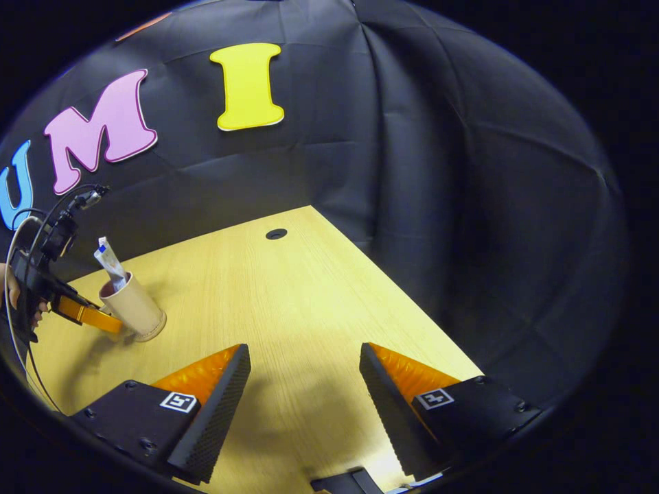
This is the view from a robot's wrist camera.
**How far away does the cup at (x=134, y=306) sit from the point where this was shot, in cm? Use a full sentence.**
In this image, the depth of the cup at (x=134, y=306) is roughly 22.5cm.

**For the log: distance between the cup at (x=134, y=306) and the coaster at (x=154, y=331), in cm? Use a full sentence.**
The distance from the cup at (x=134, y=306) to the coaster at (x=154, y=331) is 6.3cm.

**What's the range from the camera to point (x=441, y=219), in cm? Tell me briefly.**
Point (x=441, y=219) has a depth from the camera of 52.0cm.

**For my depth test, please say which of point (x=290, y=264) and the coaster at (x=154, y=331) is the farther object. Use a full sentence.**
Given point (x=290, y=264) and the coaster at (x=154, y=331), the farther one from the lens is point (x=290, y=264).

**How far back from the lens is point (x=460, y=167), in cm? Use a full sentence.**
The distance between the camera and point (x=460, y=167) comes out to 43.3cm.

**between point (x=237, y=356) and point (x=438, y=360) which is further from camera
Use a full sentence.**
Between point (x=237, y=356) and point (x=438, y=360), the object deeper in the scene is point (x=438, y=360).

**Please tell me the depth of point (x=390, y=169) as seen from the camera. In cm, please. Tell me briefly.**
In camera coordinates, point (x=390, y=169) has a depth of 55.6cm.

